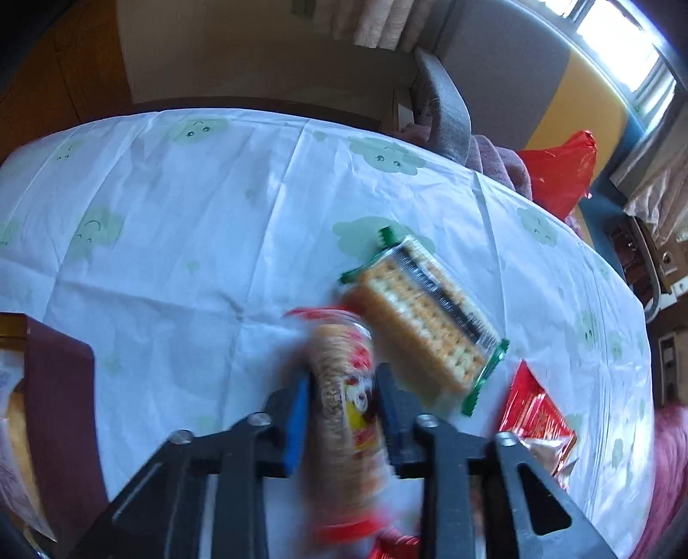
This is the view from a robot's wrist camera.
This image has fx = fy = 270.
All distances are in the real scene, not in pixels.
distance from the spot at pixel (416,94) to the spot at pixel (145,175) is roughly 90cm
In this image, the spot at pixel (416,94) is behind the spot at pixel (418,195) by roughly 48cm.
The scene depth at the spot at pixel (242,115) is 19cm.
The range from the camera to the spot at pixel (145,175) is 15cm.
In this photo, of the spot at pixel (369,137) and the spot at pixel (177,421), the one closer to the camera is the spot at pixel (177,421).
Along the camera's viewing axis, the spot at pixel (551,233) is 23cm out.
The straight-line distance between the spot at pixel (418,195) and the spot at pixel (551,233) is 19cm.
The distance separating the spot at pixel (242,115) and the spot at pixel (369,137) is roughly 12cm.
